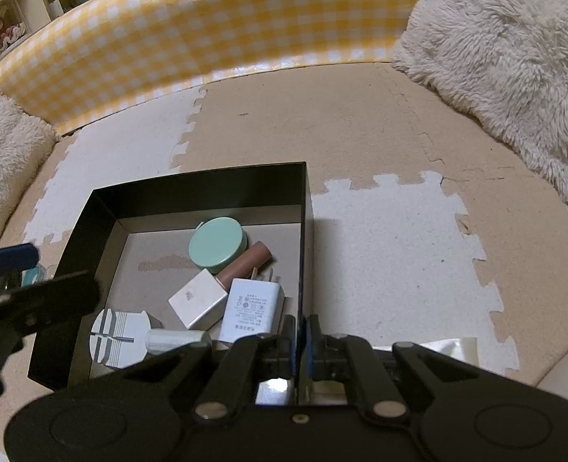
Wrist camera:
Straight-line distance, the brown tube at (246, 262) to the white cube charger at (198, 299) (mm)? Answer: About 45 mm.
The white ribbed disc at (119, 342) is how far from the camera (mm)? Answer: About 201 mm.
What's the distance to the black open box at (306, 209) from the camera position (mm)? Answer: About 177 mm.
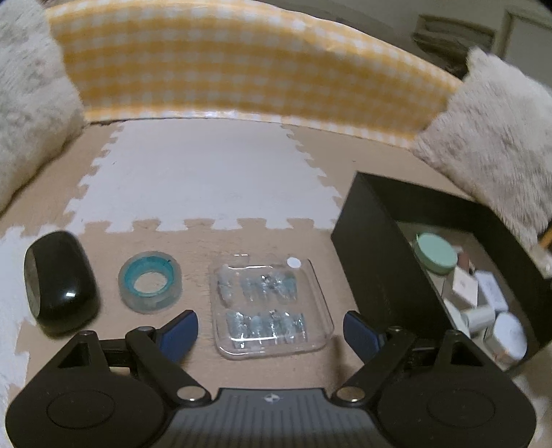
Straight-line distance, the surface at (193, 279) to the surface at (116, 249) (mm)? Answer: About 69 mm.
The surface at (193, 279) is how far from the camera (mm)? Answer: About 178 mm.
What's the distance to the surface at (116, 249) from the camera position (mm)? Answer: About 182 mm.
